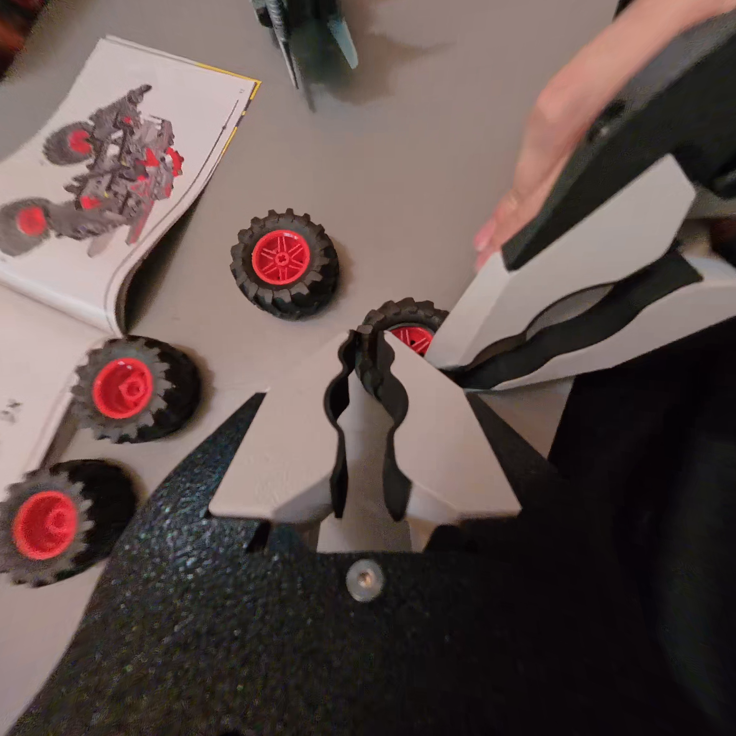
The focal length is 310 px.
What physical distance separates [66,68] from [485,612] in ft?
1.258

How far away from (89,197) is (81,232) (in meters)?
0.029

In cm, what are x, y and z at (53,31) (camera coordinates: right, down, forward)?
(-23.1, -24.7, 22.7)

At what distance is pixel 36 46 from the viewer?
0.739ft

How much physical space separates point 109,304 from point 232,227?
82 millimetres

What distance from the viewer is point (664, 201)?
75mm

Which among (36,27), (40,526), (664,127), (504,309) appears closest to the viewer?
(664,127)

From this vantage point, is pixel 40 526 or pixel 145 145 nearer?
pixel 40 526

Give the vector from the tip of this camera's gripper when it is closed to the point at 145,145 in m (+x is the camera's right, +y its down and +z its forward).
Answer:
(-0.148, -0.133, 0.052)

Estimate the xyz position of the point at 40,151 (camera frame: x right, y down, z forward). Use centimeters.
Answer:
(-21.6, -14.3, 20.4)

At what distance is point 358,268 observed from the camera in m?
0.183

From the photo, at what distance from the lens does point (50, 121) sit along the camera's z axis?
212mm

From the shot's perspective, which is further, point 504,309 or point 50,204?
point 50,204

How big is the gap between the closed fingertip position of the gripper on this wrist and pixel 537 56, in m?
0.215

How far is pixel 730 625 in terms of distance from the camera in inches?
5.77

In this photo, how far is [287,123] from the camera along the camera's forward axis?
0.201 m

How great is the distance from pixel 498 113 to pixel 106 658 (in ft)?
0.899

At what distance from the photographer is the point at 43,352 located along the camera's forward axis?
17.6 cm

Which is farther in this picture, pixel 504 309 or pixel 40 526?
pixel 40 526

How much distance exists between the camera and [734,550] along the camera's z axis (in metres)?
0.153

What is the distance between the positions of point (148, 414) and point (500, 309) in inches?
6.47

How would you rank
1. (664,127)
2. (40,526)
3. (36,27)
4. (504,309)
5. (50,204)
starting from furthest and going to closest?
(36,27) > (50,204) > (40,526) > (504,309) > (664,127)

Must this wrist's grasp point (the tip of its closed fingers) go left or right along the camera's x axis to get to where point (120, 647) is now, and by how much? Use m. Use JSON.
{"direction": "left", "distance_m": 0.036}

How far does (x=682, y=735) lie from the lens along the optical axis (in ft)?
0.127

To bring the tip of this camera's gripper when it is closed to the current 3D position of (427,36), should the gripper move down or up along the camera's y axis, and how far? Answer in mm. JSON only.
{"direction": "up", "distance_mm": 203}

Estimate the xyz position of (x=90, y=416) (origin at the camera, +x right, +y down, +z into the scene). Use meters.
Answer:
(-0.137, 0.024, 0.153)

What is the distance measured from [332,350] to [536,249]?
0.242ft
